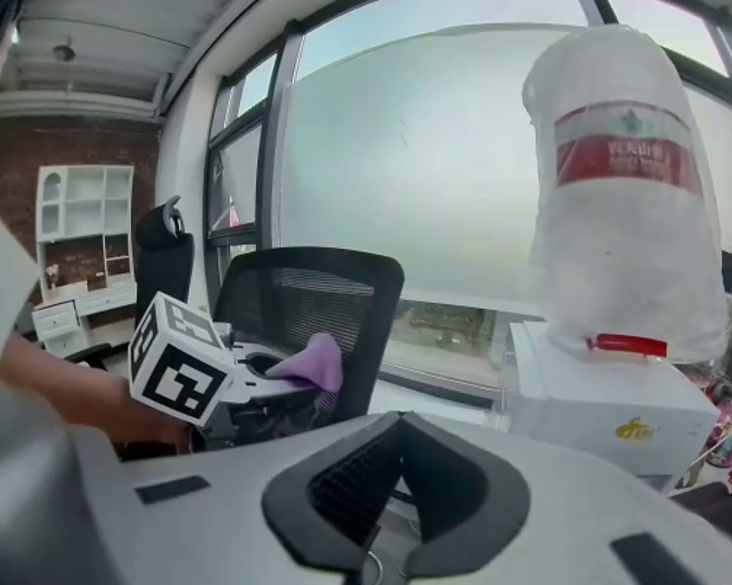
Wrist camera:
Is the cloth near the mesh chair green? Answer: No, it's purple.
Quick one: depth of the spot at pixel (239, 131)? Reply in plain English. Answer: Estimated at 1345 millimeters.
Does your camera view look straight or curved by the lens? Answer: Curved, with strong wide-angle distortion.
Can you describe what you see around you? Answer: I'm in a room with large windows, a mesh-backed office chair and a white cabinet against a brick wall. On the right, a large plastic-wrapped water bottle stands upside down on a white unit. On the left, an arm is near another gripper with a cube of black-and-white markers, which is holding a purple cloth.
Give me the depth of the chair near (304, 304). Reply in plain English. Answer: It's about 359 millimeters away.
